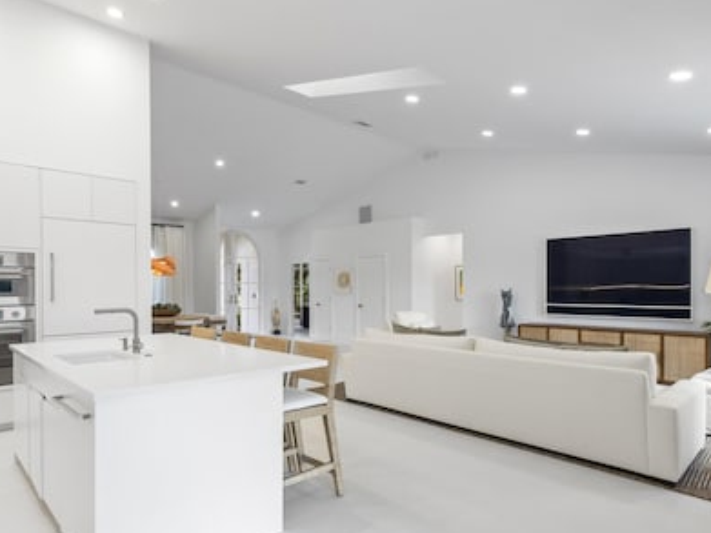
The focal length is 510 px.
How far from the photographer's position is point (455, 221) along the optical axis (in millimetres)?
8811

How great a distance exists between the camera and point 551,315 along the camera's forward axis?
7.68 metres

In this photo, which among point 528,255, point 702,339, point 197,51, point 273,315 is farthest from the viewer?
point 273,315

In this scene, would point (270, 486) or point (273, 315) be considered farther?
point (273, 315)

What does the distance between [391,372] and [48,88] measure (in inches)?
148

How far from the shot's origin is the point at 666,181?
267 inches

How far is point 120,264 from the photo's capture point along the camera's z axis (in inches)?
174

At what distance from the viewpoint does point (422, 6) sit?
3.37m

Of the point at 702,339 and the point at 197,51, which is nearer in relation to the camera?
the point at 197,51

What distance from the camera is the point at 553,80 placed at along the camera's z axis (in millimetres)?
4394

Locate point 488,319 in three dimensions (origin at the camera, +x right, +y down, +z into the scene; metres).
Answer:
(2.06, 0.85, 8.25)

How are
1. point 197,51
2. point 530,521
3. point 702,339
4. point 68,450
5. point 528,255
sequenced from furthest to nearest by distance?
point 528,255, point 702,339, point 197,51, point 530,521, point 68,450

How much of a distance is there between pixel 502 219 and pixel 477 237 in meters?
0.50

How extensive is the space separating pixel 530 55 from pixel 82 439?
3.78 meters

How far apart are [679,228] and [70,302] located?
687 cm

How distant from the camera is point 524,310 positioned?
7.92 metres

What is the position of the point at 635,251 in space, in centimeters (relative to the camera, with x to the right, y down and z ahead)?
(357, -17, 695)

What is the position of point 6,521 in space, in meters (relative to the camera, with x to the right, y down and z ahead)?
(-1.74, 1.27, 2.35)

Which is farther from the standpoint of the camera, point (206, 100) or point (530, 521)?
point (206, 100)

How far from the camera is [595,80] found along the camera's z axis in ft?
14.0

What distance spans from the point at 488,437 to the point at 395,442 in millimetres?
742

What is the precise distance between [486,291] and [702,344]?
2.92 metres

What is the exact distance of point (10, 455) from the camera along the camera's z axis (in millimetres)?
3212
